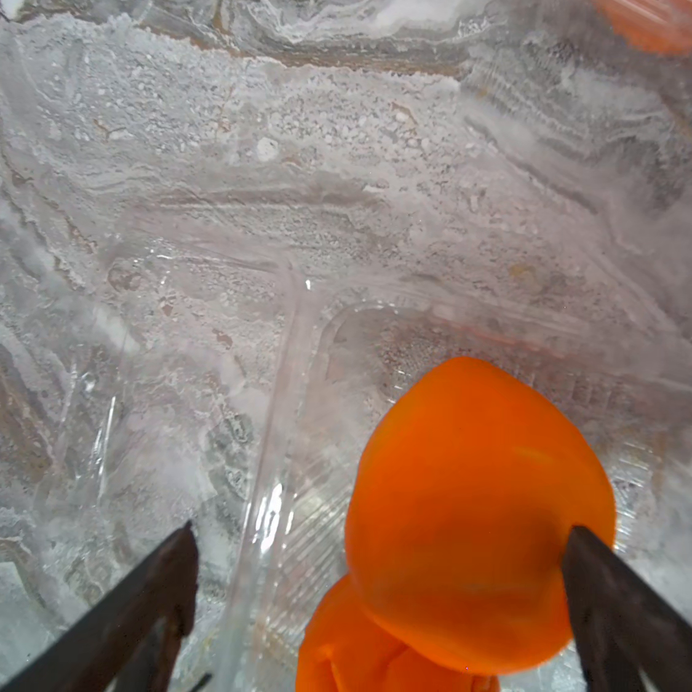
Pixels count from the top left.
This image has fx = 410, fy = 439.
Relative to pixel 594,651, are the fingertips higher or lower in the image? higher
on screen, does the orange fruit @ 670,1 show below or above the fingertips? above
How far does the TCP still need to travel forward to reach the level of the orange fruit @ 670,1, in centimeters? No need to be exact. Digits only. 7
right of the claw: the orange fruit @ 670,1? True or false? true
